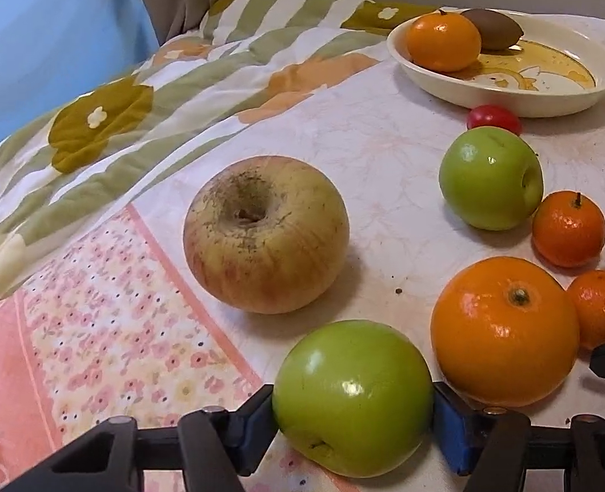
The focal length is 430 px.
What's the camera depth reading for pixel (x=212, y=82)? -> 77.6 cm.
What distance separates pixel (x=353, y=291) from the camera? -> 20.3 cm.
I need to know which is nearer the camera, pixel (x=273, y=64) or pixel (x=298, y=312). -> Pixel (x=298, y=312).
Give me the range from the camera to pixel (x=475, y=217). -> 19.3 cm.
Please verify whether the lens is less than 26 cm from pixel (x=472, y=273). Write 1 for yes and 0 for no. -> 1
